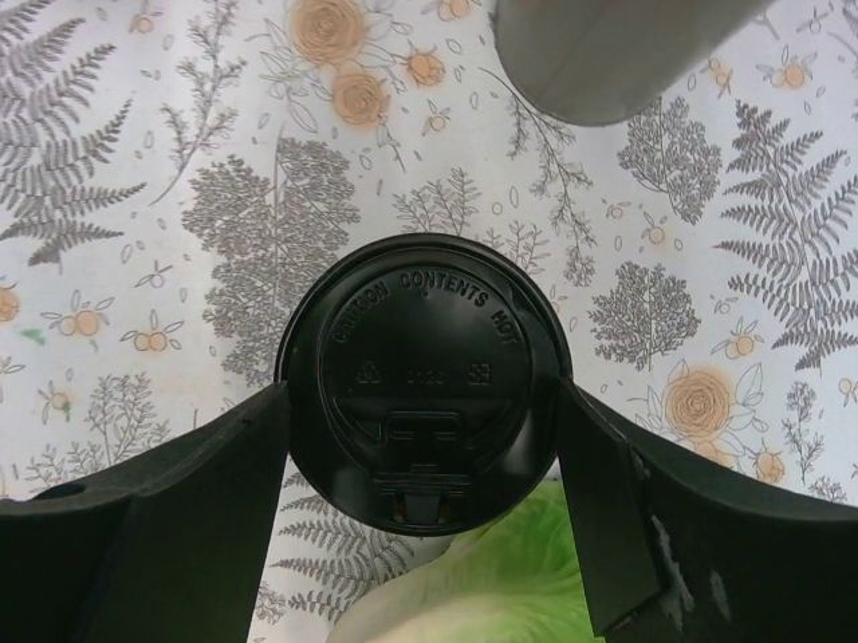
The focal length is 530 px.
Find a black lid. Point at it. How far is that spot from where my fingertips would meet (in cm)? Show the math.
Where the fingertips would meet: pixel (424, 395), depth ≈ 14.9 cm
Black lid: pixel (424, 354), depth ≈ 14.6 cm
Forward = object depth − fingertip depth = 14.6 − 14.9 = -0.3 cm
Right of the fingertips ≈ 0.0 cm
Down from the fingertips ≈ -1.2 cm
Distance = √(forward² + right² + down²) = √((-0.3)² + 0.0² + (-1.2)²) = 1.2 cm
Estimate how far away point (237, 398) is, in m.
0.276
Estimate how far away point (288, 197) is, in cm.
27.6
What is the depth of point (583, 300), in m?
0.289
